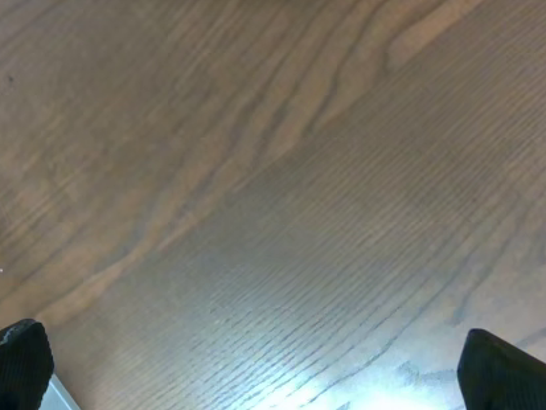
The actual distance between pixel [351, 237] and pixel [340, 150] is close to 6.5 cm.
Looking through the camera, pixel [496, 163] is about 31.7 cm away.
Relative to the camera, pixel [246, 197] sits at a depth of 32.1 cm.
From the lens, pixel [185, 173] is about 32.0 cm away.
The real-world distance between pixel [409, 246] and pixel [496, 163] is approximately 8.6 cm.
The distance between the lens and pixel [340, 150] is 31.8 cm.
